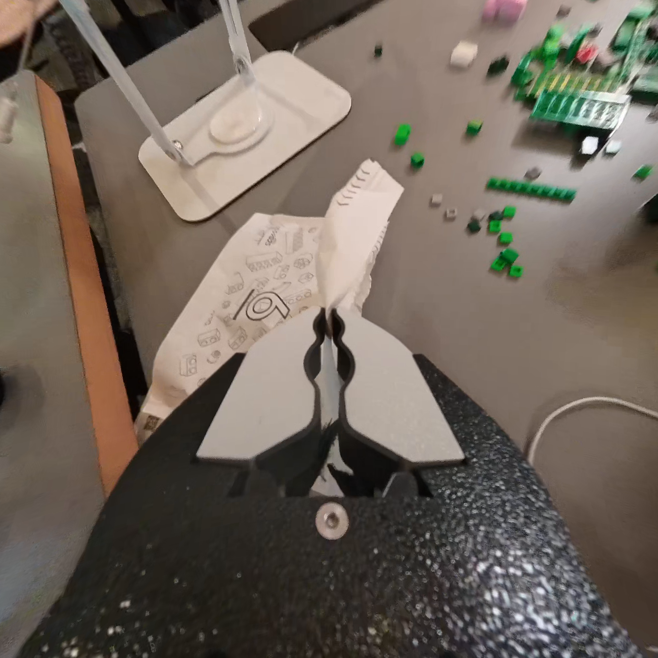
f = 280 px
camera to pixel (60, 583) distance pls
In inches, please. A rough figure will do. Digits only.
6

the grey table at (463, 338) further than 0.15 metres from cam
yes

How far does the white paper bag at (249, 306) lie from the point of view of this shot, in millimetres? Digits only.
224

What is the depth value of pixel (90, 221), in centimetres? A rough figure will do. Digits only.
32

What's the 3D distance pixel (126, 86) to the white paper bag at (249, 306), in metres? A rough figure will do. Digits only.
0.21

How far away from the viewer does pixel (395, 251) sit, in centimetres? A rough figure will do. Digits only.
24

